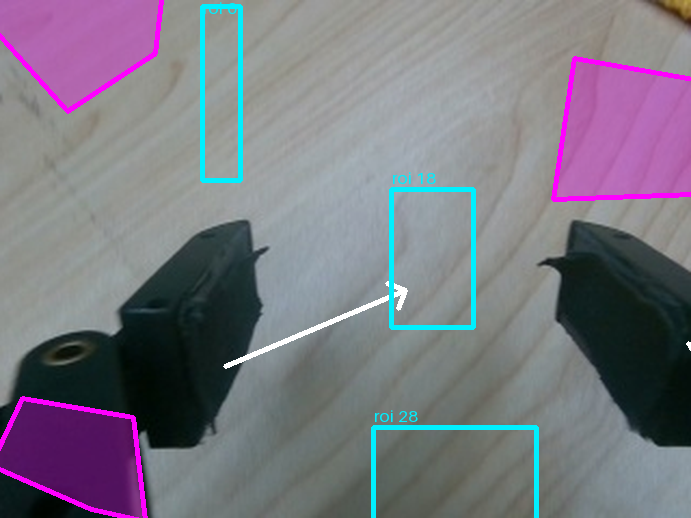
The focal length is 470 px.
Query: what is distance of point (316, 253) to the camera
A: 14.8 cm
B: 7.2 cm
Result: A
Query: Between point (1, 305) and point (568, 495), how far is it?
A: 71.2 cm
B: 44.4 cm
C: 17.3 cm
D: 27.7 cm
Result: C
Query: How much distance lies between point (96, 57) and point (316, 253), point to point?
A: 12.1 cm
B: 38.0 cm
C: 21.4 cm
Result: A
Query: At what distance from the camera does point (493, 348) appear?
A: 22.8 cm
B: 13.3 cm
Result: B
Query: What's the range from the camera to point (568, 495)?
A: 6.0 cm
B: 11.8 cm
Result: B
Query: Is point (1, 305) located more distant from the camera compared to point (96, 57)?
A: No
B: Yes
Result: A
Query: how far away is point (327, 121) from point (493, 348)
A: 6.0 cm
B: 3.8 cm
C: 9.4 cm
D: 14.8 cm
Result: C
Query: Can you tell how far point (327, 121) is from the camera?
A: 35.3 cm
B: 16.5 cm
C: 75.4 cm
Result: B
